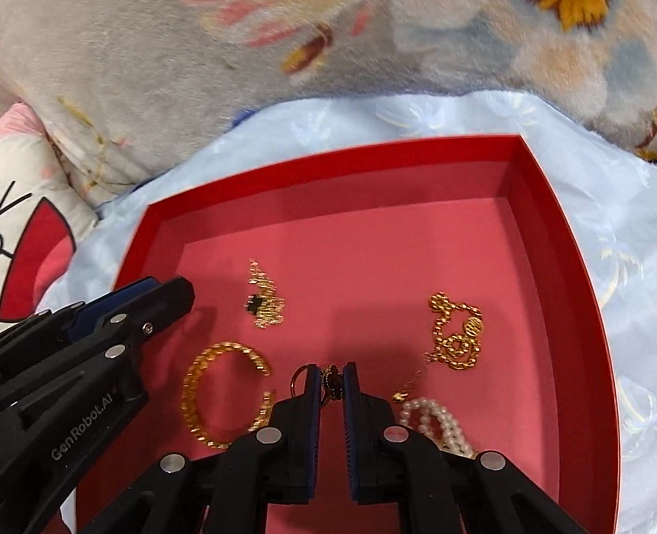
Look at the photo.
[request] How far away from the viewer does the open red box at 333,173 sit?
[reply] ~16.9 cm
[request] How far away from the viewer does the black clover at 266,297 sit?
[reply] ~17.8 cm
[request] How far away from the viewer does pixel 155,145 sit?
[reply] ~30.2 cm
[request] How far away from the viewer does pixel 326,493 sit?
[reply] ~11.3 cm
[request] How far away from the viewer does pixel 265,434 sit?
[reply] ~6.9 cm
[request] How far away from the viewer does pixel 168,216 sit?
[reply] ~20.2 cm
